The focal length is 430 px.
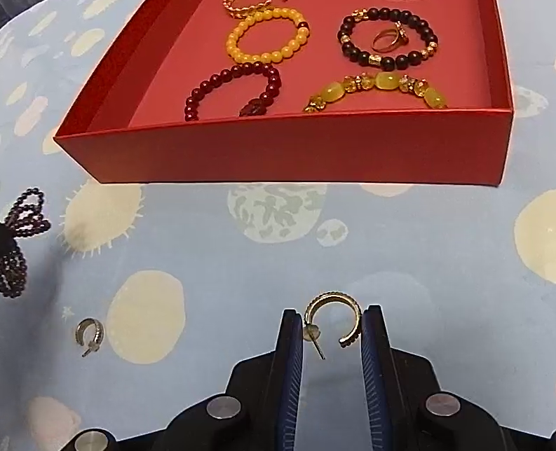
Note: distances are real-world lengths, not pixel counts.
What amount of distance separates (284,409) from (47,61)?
1.582ft

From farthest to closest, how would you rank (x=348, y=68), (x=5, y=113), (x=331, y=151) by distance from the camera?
(x=5, y=113) > (x=348, y=68) > (x=331, y=151)

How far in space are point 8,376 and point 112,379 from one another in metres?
0.089

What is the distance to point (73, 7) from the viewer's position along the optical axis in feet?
1.615

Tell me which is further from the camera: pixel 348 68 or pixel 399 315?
pixel 348 68

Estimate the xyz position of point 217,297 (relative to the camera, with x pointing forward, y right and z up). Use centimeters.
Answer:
(20.0, -2.9, -3.4)

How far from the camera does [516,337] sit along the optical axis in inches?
5.73

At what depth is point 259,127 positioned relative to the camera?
182mm

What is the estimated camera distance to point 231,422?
0.073m

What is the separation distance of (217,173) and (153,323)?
8.3 cm

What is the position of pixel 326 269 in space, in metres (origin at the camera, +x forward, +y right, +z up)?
(0.188, 0.021, -0.019)

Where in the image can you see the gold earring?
(330,310)

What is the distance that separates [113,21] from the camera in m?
0.406

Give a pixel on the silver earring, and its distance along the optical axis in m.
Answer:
[90,333], 0.213 m

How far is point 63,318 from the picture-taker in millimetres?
225

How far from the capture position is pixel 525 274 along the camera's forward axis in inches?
6.14

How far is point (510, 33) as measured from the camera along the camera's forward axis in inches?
8.81

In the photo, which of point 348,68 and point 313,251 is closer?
point 313,251

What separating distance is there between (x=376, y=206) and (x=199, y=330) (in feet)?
0.325
